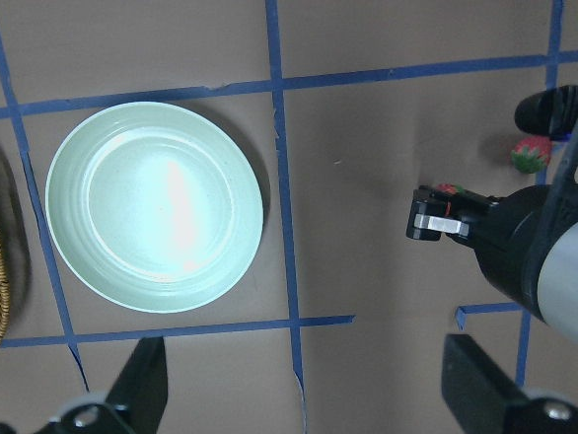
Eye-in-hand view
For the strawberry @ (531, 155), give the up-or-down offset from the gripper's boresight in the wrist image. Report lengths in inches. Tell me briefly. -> 2 inches up relative to the gripper axis.
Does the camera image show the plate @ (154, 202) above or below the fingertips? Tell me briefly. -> The plate @ (154, 202) appears above the fingertips in the camera image.
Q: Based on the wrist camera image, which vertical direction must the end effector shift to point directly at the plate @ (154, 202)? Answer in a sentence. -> Move up in the image.
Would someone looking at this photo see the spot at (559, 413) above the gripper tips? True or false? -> False.
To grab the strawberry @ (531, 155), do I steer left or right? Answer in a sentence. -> That's right.
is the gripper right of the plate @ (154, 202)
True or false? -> True
